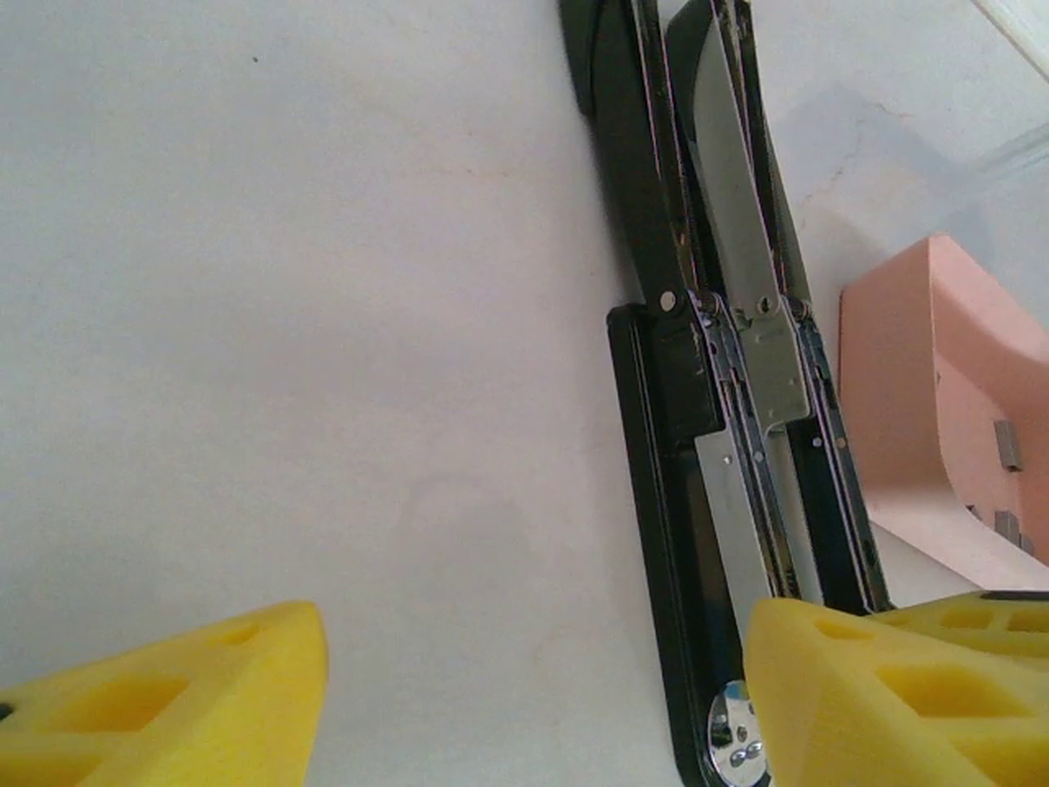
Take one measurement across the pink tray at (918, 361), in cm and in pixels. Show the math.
True size ≈ 14.3 cm
Edge pixels: (943, 236), (943, 564)
Size in pixels = 564 − 236 = 328 px
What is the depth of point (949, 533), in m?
0.246
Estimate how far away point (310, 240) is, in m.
0.160
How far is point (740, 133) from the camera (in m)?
0.240
